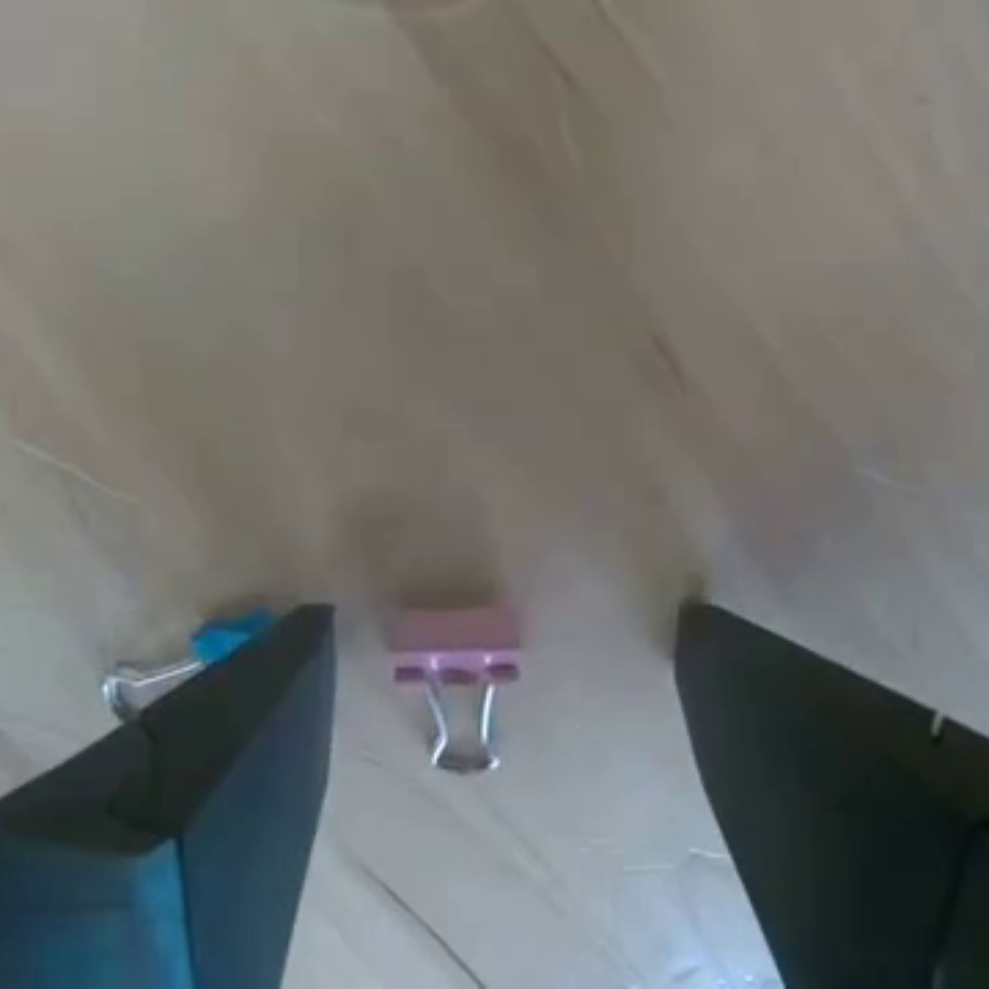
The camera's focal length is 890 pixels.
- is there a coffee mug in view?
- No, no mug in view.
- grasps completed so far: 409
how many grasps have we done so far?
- 409 grasps have been completed so far.
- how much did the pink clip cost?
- Can't tell its price from a photo.
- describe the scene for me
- A gripper with two dark fingers is over a pale, streaked surface that looks like wood. A pink binder clip with silver handles sits between the fingers, and a blue one is partly hidden behind the left finger.
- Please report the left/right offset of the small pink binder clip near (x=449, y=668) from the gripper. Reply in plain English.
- 1.0 cm left, more or less.
